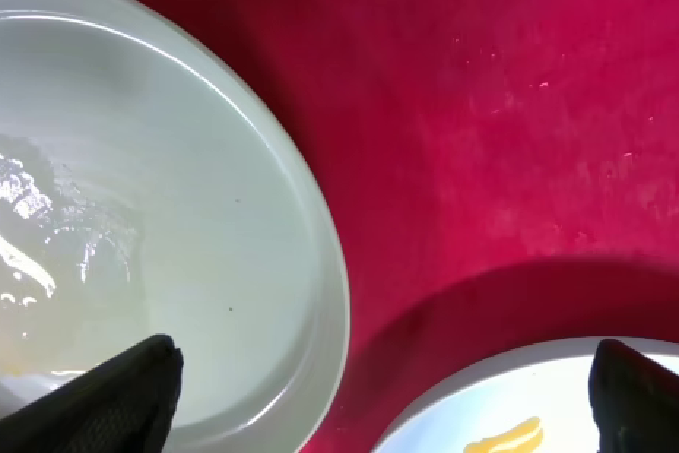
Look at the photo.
Q1. What's the approach-axis offset to the plate at <126, 219> from the fingertips? Use a full sentence.
A1. For the fingertips to be even with the plate at <126, 219>, the arm must advance 6.8 cm.

Q2. Compared with the jaws, is the plate at <126, 219> on the left or the right? Use a full sentence.
A2. With the gripper as reference, the plate at <126, 219> sits to the left.

